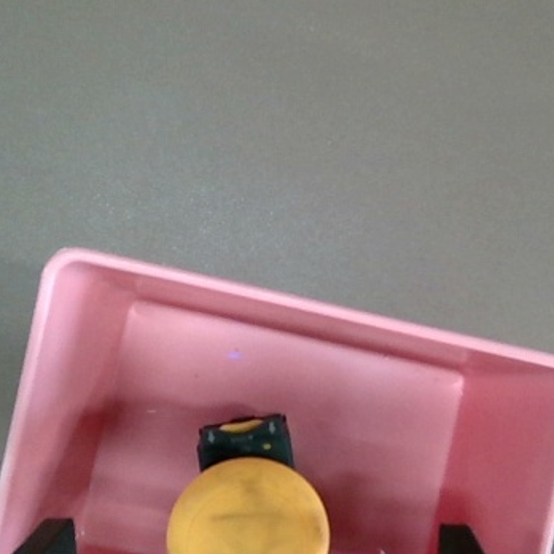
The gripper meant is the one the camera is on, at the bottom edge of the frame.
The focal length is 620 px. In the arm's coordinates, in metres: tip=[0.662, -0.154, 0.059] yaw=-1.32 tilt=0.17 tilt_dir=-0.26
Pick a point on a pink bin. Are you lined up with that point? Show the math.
Pink bin: at (424, 427)
Going straight down, the gripper lands at: (262, 538)
Gap right in the image ≈ 0.061 m
Gap up in the image ≈ 0.018 m
Image right, in the arm's axes = (cos(yaw), sin(yaw)) = (cos(-1.32), sin(-1.32)) = (0.248, -0.969)
Image up, in the arm's axes = (-sin(yaw), cos(yaw)) = (0.969, 0.248)
Move = gap right × image right + gap up × image up = 0.061 × (0.248, -0.969) + 0.018 × (0.969, 0.248) = (0.033, -0.055) m
New position = tip + move = (0.662, -0.154) + (0.033, -0.055) = (0.695, -0.209) m
Distance to move = √(0.033² + (-0.055)²) = 0.064 m
Lined up (within 0.02 m)? 0.064 ≥ 0.02, so no
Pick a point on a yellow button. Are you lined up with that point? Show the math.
Yellow button: at (247, 542)
Going straight down, the gripper lands at: (262, 538)
Gap right in the image ≈ -0.005 m
Gap up in the image ≈ 0.005 m
Image right, in the arm's axes = (cos(yaw), sin(yaw)) = (cos(-1.32), sin(-1.32)) = (0.248, -0.969)
Image up, in the arm's axes = (-sin(yaw), cos(yaw)) = (0.969, 0.248)
Move = gap right × image right + gap up × image up = -0.005 × (0.248, -0.969) + 0.005 × (0.969, 0.248) = (0.004, 0.006) m
New position = tip + move = (0.662, -0.154) + (0.004, 0.006) = (0.666, -0.148) m
Distance to move = √(0.004² + 0.006²) = 0.007 m
Lined up (within 0.02 m)? 0.007 < 0.02, so yes
